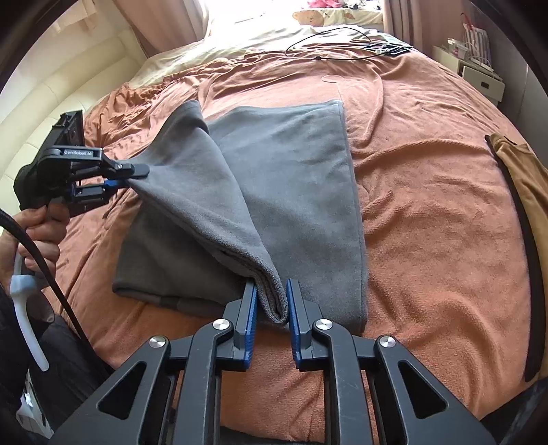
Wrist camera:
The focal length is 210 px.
<question>Looking at this photo, is pixel (375, 155) or the bed @ (428, 212) farther from where the picture was taken?</question>
<answer>pixel (375, 155)</answer>
<question>the camera and the grey garment @ (284, 178) more than 0.1 m apart?</question>
<answer>yes</answer>
<question>What distance separates pixel (385, 320) from the camera? No need to be exact.</question>
<answer>0.15 m</answer>
<question>Determine whether pixel (353, 69) or pixel (135, 339) is closer to the camera.</question>
<answer>pixel (135, 339)</answer>
<question>Of pixel (401, 312) and pixel (96, 263), which sits deeper in the scene?</question>
<answer>pixel (96, 263)</answer>
<question>What distance separates pixel (365, 183) from the camera? No need to be exact.</question>
<answer>0.22 m</answer>
